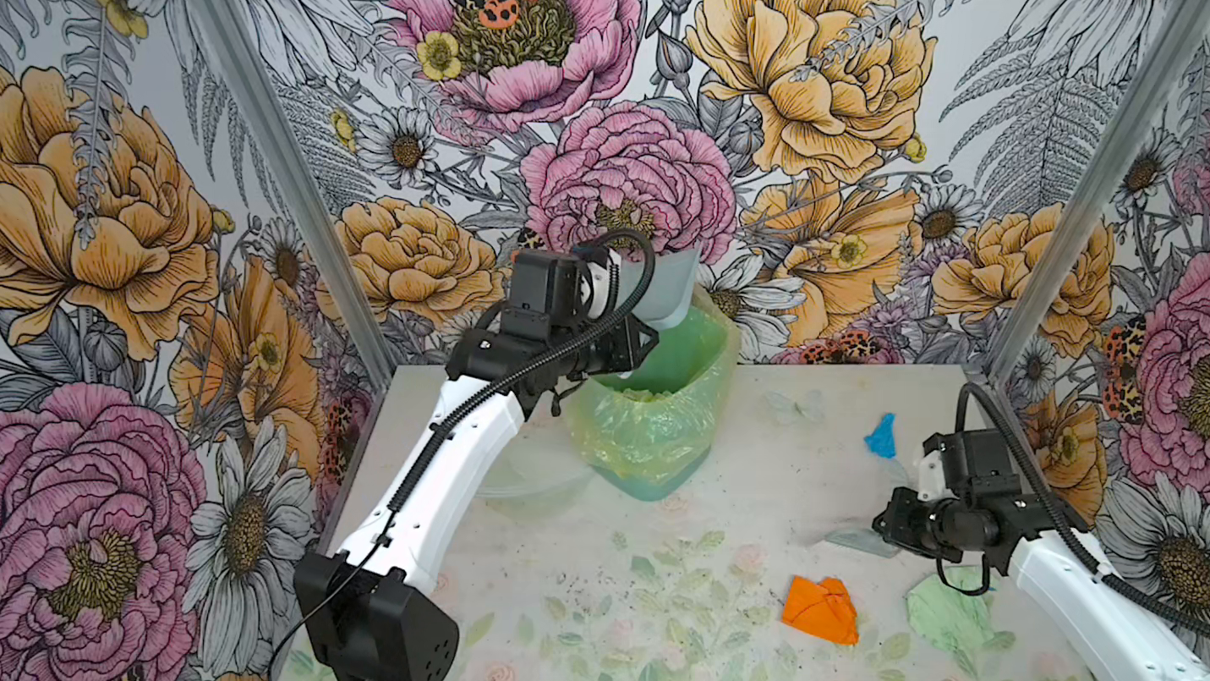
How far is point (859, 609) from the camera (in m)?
0.921
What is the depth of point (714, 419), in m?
0.853
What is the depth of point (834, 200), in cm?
101.1
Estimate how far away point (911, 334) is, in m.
1.224
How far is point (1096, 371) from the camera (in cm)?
101.4
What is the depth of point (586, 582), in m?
0.955
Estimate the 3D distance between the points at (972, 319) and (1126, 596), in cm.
80.8
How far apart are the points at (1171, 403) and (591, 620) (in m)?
0.844
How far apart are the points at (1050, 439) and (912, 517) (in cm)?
54.8
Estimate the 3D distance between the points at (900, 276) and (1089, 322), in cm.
30.0
